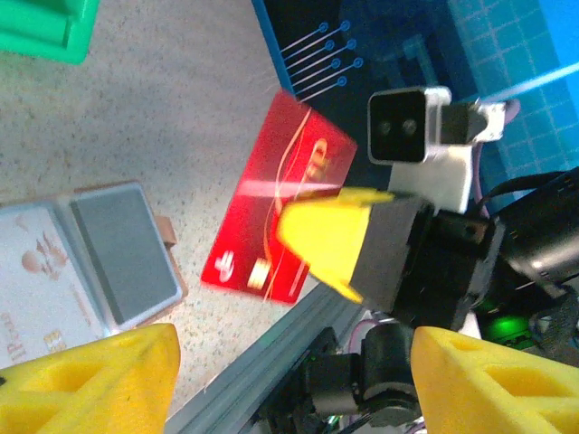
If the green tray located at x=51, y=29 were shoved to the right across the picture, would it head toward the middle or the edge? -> the middle
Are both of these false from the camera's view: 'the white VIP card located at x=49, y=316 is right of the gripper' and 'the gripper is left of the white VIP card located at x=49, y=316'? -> yes
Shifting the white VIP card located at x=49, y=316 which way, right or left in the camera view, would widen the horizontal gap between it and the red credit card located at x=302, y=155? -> left
